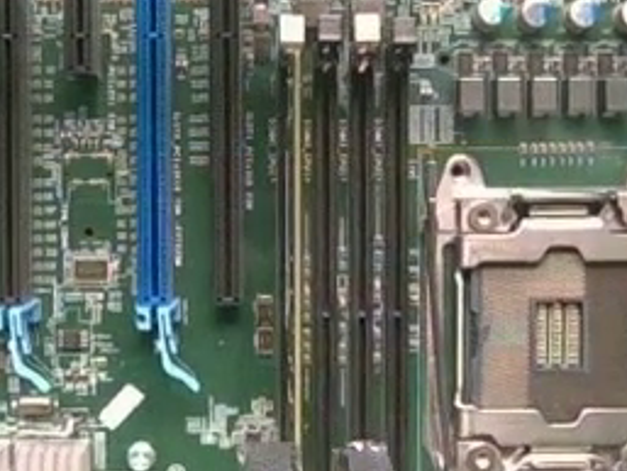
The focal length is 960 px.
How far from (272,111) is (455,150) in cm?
5.4

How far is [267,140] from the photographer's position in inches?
10.89

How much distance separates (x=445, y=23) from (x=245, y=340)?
0.108m

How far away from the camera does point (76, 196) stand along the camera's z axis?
274 millimetres

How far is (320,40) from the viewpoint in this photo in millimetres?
255

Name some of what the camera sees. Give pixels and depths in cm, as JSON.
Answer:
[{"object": "open processor socket", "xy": [552, 318], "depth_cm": 28.5}, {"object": "motherboard", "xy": [84, 208], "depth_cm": 27.5}]

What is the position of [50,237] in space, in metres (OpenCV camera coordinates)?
(-0.076, 0.001, 0.275)

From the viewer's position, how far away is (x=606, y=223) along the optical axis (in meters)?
0.282

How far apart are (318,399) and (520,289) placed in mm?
66

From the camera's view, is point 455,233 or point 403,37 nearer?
point 403,37

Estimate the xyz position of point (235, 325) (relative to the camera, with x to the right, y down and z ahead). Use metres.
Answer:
(-0.023, 0.026, 0.280)

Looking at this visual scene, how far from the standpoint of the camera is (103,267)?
0.275m

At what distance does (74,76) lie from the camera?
0.270 m

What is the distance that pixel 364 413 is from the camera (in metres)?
0.282

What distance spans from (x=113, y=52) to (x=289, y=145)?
0.057 m

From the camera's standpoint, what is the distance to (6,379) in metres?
0.277
